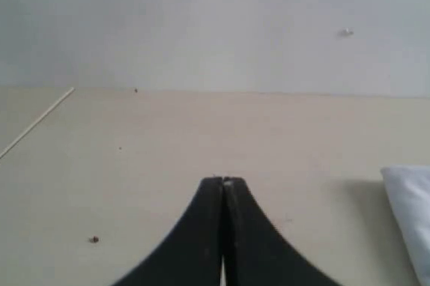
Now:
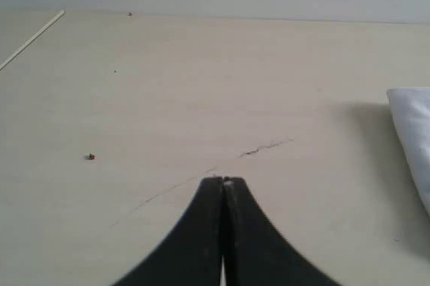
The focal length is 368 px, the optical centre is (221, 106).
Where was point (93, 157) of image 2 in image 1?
[97, 240]
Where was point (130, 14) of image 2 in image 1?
[136, 90]
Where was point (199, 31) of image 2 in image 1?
[201, 106]
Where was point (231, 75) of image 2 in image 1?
[231, 151]
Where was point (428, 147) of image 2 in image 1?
[423, 229]
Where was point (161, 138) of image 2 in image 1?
[164, 218]
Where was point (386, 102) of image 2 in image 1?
[381, 180]
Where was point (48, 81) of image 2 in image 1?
[56, 159]
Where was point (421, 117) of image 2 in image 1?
[415, 197]
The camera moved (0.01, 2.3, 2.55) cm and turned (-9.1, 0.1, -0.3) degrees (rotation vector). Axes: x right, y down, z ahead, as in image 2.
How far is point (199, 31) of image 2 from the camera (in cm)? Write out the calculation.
In image 1: (201, 106)
Lens distortion: small
Corrected for the turn = (201, 106) rotated by (9.1, -0.1, 0.3) degrees = (200, 47)
Parallax in y = 47 - 31 = 16 px
Pixels from centre = 47 - 106 = -59 px
Depth = (focal length · move down - pixels from centre · move ahead) / parallax = (368 · 2.3 - (-59) · 2.55) / 16 = (846.4 - (-150.45)) / 16 = 996.85 / 16 = 62.3 cm
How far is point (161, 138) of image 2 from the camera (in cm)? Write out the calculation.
In image 1: (164, 218)
Lens distortion: small
Corrected for the turn = (164, 218) rotated by (9.1, -0.1, 0.3) degrees = (165, 156)
Parallax in y = 156 - 138 = 18 px
Pixels from centre = 156 - 106 = 50 px
Depth = (focal length · move down - pixels from centre · move ahead) / parallax = (368 · 2.3 - 50 · 2.55) / 18 = (846.4 - 127.5) / 18 = 718.9 / 18 = 39.9 cm
